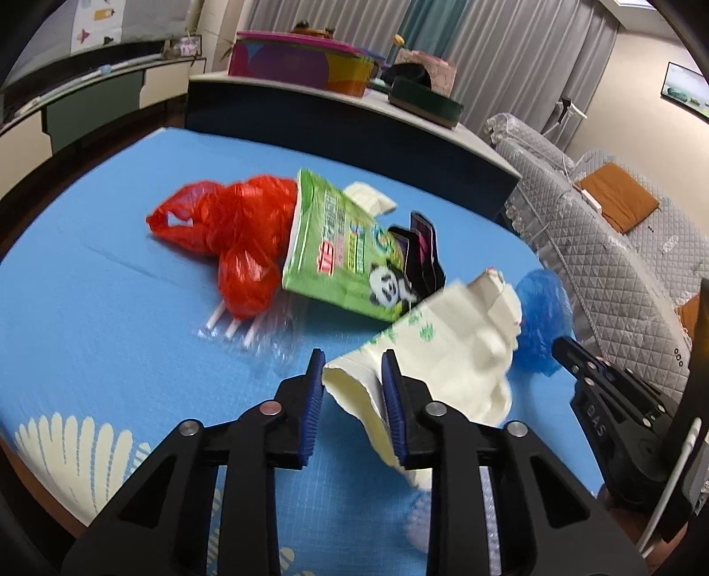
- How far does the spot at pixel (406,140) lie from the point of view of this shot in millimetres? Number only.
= 359
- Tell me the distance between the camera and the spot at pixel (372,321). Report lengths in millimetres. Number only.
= 203
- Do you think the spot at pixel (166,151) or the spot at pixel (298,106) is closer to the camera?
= spot at pixel (166,151)
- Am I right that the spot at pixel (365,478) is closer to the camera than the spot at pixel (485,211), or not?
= Yes
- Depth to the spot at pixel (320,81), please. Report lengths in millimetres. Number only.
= 332
